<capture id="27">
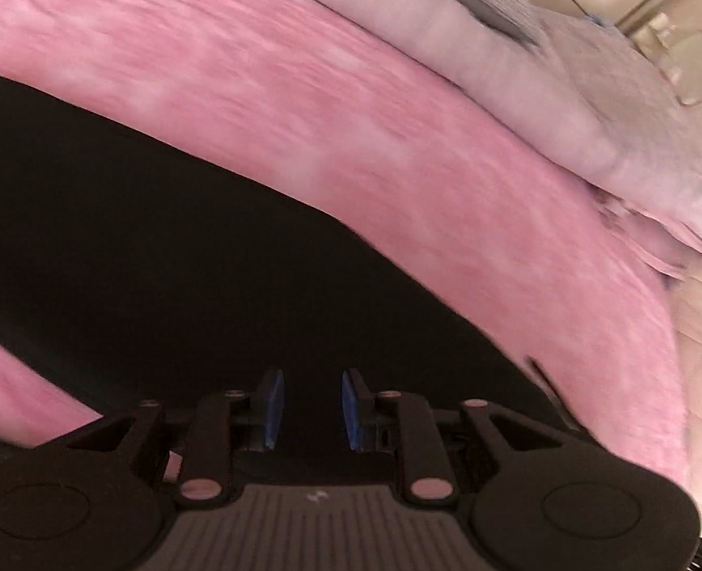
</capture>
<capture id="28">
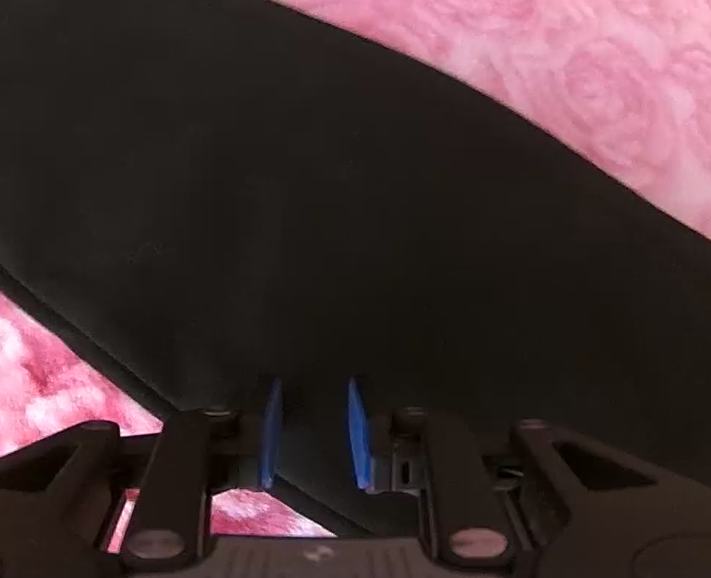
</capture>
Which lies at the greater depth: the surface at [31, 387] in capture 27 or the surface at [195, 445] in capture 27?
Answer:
surface at [31, 387] in capture 27
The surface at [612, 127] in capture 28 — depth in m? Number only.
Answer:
0.255
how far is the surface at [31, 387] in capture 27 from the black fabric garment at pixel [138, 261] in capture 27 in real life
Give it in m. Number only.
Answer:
0.105
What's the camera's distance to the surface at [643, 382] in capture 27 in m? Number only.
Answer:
0.586
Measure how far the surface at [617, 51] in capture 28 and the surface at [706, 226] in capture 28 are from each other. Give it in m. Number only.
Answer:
0.116
